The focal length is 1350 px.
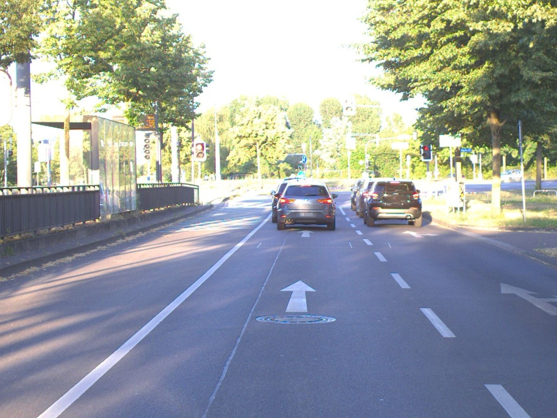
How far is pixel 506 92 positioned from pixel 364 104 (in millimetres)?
29991

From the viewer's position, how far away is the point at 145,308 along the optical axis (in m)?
16.0

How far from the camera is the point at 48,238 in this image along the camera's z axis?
26.0 meters

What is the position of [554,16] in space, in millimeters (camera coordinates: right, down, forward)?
(4247, -2937, 20608)

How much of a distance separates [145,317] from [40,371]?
419 cm

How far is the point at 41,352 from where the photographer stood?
1201cm

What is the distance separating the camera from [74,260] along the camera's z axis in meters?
25.1

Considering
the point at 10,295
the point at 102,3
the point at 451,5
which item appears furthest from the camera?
the point at 451,5

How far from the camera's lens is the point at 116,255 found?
26486mm

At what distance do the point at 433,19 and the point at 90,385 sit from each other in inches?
1279

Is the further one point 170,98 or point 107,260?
point 170,98

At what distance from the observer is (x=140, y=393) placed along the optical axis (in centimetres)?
959

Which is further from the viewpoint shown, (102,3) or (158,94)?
(158,94)

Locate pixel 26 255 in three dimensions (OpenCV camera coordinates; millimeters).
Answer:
(-4447, 822, 23936)

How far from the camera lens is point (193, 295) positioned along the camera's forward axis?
1777cm

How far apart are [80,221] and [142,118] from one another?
13.2 metres

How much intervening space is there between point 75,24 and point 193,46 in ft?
36.3

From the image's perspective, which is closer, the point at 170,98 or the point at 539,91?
the point at 539,91

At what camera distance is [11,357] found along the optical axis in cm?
1162

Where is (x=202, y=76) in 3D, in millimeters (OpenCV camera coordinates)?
(-2446, -4228, 43161)

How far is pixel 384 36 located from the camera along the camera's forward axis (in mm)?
41082

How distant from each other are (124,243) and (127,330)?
17.6m

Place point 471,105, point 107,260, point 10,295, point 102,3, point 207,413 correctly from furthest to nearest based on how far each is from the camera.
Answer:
point 471,105 → point 102,3 → point 107,260 → point 10,295 → point 207,413
